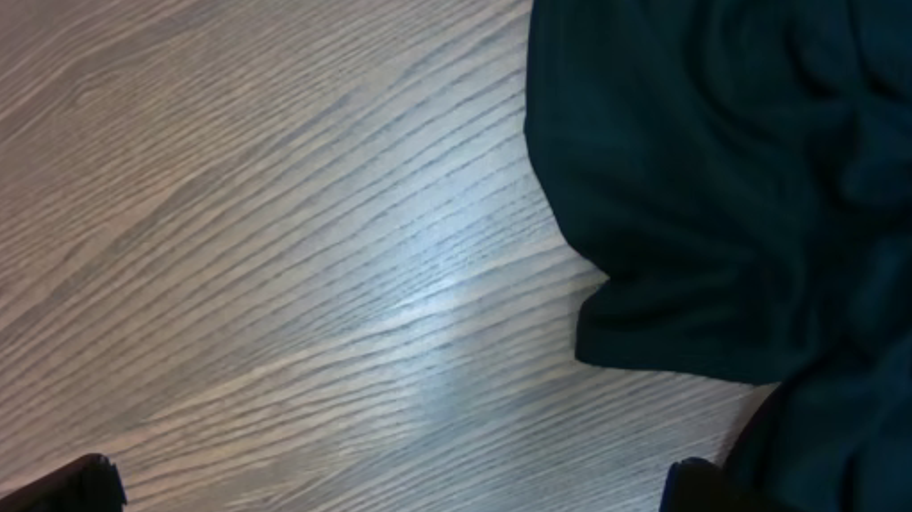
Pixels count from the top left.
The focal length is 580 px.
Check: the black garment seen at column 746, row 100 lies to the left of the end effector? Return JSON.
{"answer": false}
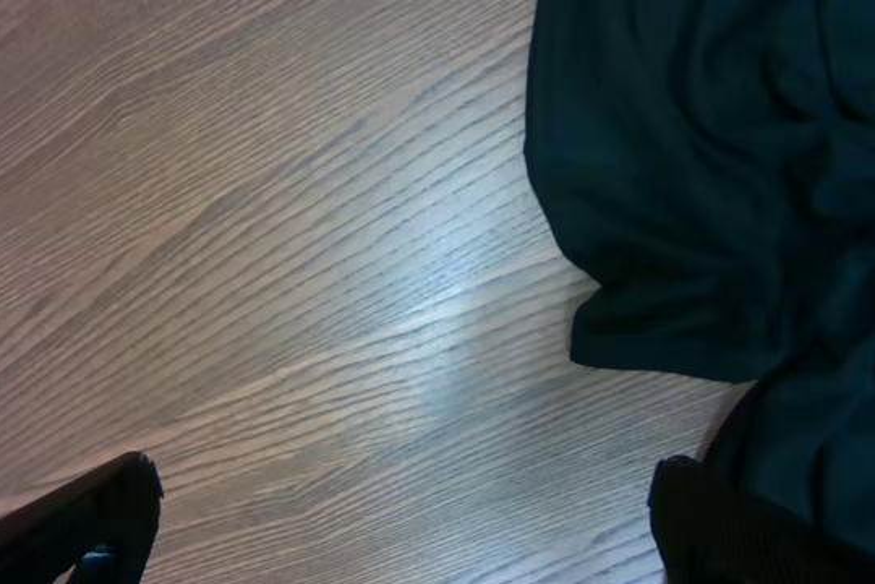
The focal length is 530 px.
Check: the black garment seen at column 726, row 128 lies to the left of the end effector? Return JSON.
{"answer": false}
